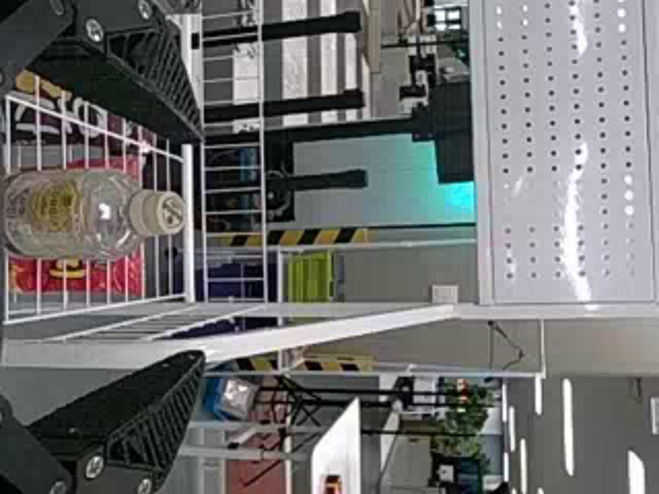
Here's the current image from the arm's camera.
The depth of the spot at <233, 468> is 246 centimeters.
From the viewpoint of this photo, the spot at <143, 353> is 28 centimeters away.
From the spot at <233, 468> to the spot at <559, 336> it is 182 centimeters.
The camera is separated from the spot at <400, 355> by 211 centimeters.
From the viewpoint, the spot at <655, 334> is farther than the spot at <577, 283> by approximately 136 centimeters.
